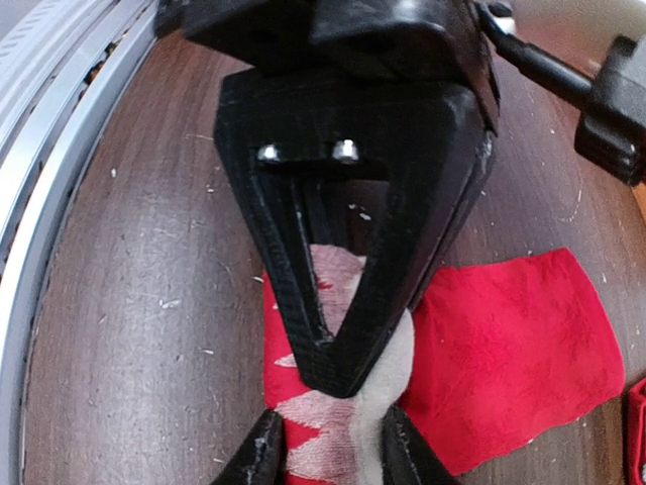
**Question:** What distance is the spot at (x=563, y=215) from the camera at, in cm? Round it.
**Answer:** 18 centimetres

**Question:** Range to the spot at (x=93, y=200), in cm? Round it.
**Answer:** 12 centimetres

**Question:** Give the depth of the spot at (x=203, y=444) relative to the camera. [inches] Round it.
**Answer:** 4 inches

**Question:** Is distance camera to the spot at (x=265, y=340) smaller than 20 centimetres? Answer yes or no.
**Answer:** yes

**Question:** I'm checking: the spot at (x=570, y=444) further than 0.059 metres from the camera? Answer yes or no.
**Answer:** yes

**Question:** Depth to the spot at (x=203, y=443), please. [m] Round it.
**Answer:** 0.09 metres

